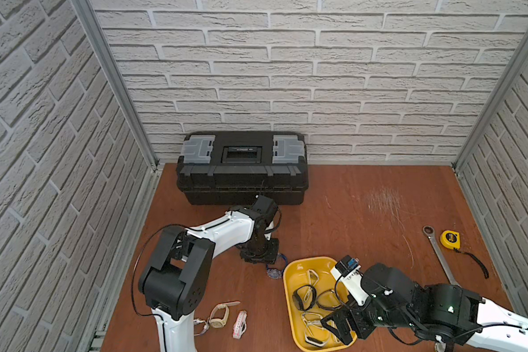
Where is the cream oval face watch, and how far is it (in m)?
(309, 340), 0.814 m
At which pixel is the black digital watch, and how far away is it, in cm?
(303, 296), 88.6 cm
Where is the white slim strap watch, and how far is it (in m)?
(313, 278), 0.911 m
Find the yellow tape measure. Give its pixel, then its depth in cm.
(451, 240), 99.6 cm
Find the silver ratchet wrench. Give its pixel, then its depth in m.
(428, 230), 1.041 m
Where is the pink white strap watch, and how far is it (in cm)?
(239, 327), 81.6 cm
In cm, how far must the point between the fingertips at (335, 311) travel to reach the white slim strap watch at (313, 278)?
20.9
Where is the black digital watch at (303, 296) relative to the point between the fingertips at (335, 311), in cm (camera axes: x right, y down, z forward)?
-6.3, 2.5, 18.1
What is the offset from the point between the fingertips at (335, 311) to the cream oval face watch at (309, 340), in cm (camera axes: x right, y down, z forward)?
-5.1, 11.3, 10.9
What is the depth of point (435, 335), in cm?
48.7
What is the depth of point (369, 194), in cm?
114.2
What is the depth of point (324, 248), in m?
1.002
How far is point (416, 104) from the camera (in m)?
1.081
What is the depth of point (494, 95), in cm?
102.1
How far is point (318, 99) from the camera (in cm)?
106.3
